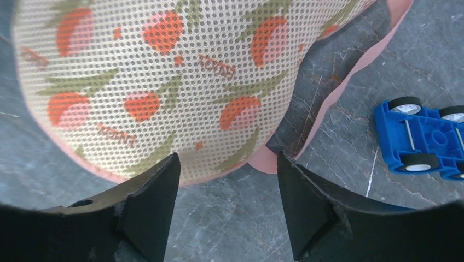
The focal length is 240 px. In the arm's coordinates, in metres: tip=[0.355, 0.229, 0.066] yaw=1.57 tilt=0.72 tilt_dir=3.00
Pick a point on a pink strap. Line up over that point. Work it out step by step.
Pink strap: pixel (263, 159)
Spot straight below the gripper: (226, 152)
Offset right in the picture ≈ 0.038 m
Offset up in the picture ≈ -0.018 m
Picture right, in the arm's axes = (cos(yaw), sin(yaw)) = (cos(1.57), sin(1.57)) = (0.001, 1.000)
Picture up, in the arm's axes = (-sin(yaw), cos(yaw)) = (-1.000, 0.001)
Move = offset right × picture right + offset up × picture up = 0.038 × (0.001, 1.000) + (-0.018) × (-1.000, 0.001) = (0.018, 0.038) m
Goal = tip + move = (0.355, 0.229) + (0.018, 0.038) = (0.373, 0.267) m
Distance to move = √(0.018² + 0.038²) = 0.042 m
Already lined up (within 0.02 m)? 0.042 ≥ 0.02, so no
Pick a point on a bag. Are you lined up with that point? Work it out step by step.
Bag: pixel (157, 78)
Spot straight below the gripper: (226, 152)
Offset right in the picture ≈ -0.041 m
Offset up in the picture ≈ 0.049 m
Picture right, in the arm's axes = (cos(yaw), sin(yaw)) = (cos(1.57), sin(1.57)) = (0.001, 1.000)
Picture up, in the arm's axes = (-sin(yaw), cos(yaw)) = (-1.000, 0.001)
Move = offset right × picture right + offset up × picture up = -0.041 × (0.001, 1.000) + 0.049 × (-1.000, 0.001) = (-0.049, -0.041) m
Goal = tip + move = (0.355, 0.229) + (-0.049, -0.041) = (0.306, 0.188) m
Distance to move = √((-0.049)² + (-0.041)²) = 0.064 m
Lined up (within 0.02 m)? 0.064 ≥ 0.02, so no
